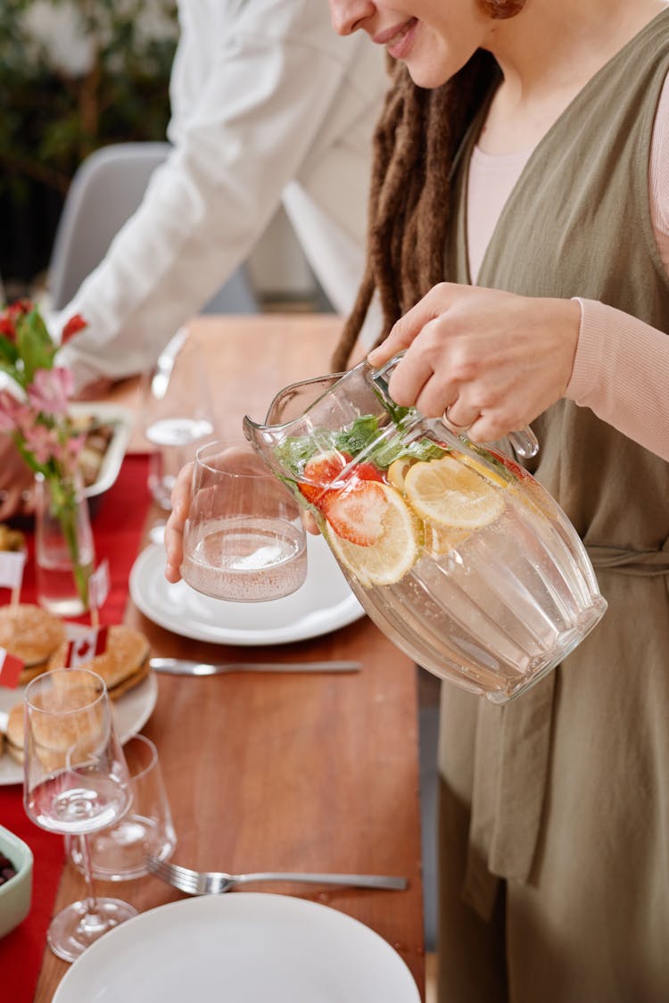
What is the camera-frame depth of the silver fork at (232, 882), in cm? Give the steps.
Opposite edges: (149, 870), (406, 889)
True span parallel to the image plane ≈ 23.9 cm
Span in pixels = √((406 - 149)² + (889 - 870)²) = 258 px
Focal length ≈ 1120 px
Depth = focal length × true span / span in pixels = 1120 × 23.9 / 258 = 103.8 cm
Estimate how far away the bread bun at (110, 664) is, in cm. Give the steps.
Opposite edges: (48, 664), (149, 663)
True span parallel to the image plane ≈ 11.5 cm
Span in pixels = √((149 - 48)² + (664 - 663)²) = 101 px
Depth = focal length × true span / span in pixels = 1120 × 11.5 / 101 = 127.5 cm
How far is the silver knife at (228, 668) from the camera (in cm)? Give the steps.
Opposite edges: (149, 667), (360, 671)
True span parallel to the image plane ≈ 26.1 cm
Span in pixels = √((360 - 149)² + (671 - 667)²) = 211 px
Depth = focal length × true span / span in pixels = 1120 × 26.1 / 211 = 138.5 cm
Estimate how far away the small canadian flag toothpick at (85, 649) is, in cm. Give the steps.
Opposite edges: (66, 646), (106, 646)
True span parallel to the image plane ≈ 4.5 cm
Span in pixels = 106 - 66 = 40 px
Depth = focal length × true span / span in pixels = 1120 × 4.5 / 40 = 126.0 cm
